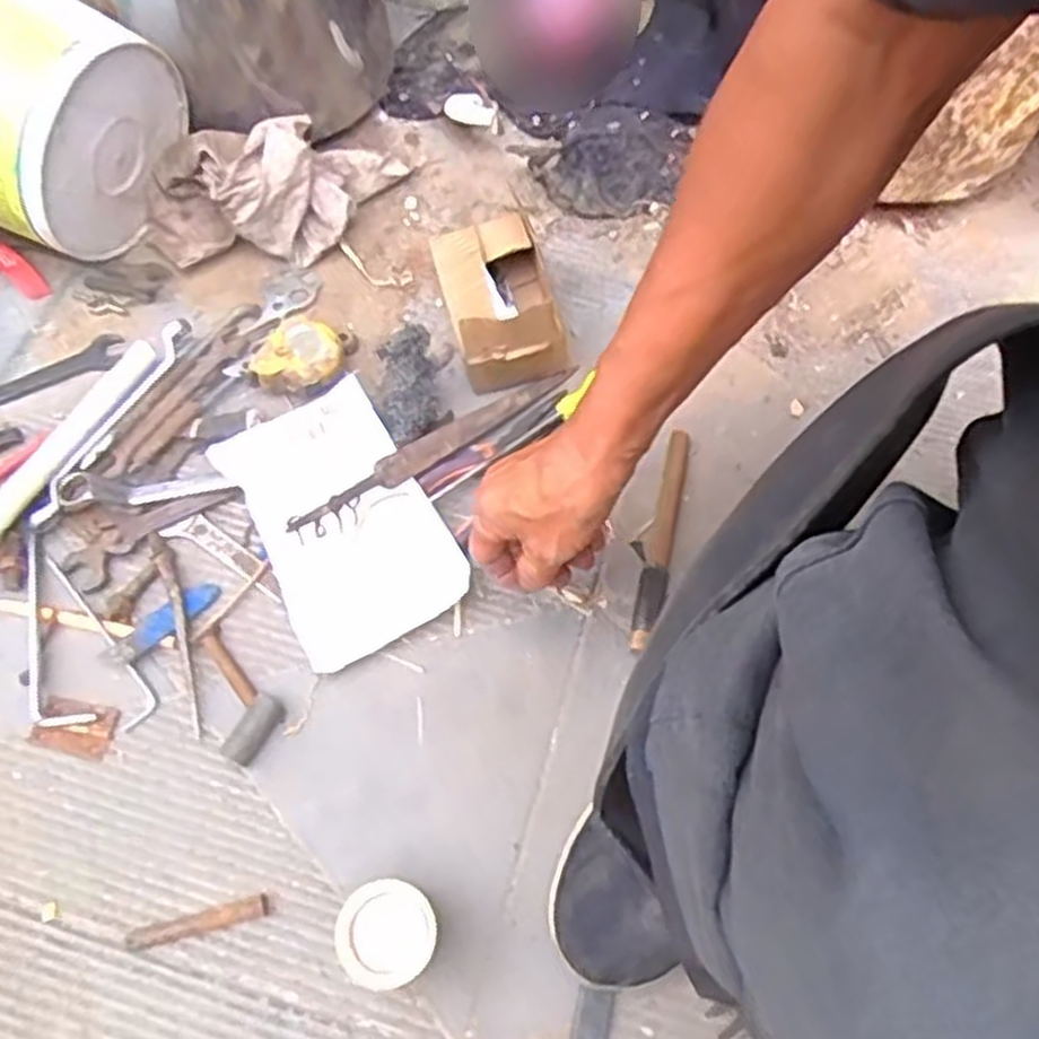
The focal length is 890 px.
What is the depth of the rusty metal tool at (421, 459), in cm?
67.5
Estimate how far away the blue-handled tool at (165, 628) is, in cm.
61.7
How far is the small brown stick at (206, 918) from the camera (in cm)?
54.0
